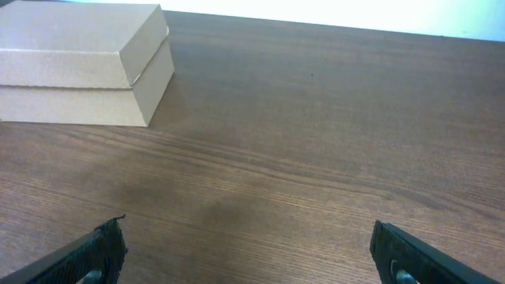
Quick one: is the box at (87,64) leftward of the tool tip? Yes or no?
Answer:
Yes.
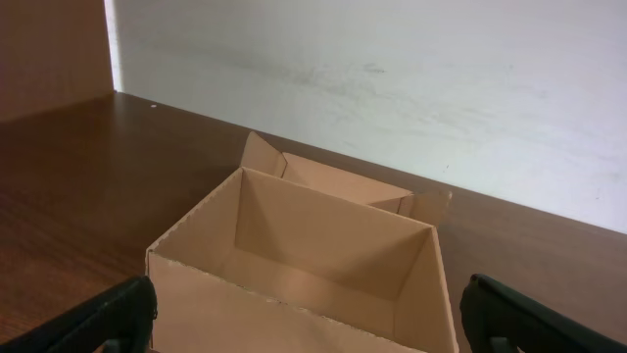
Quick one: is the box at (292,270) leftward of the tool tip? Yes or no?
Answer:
Yes.
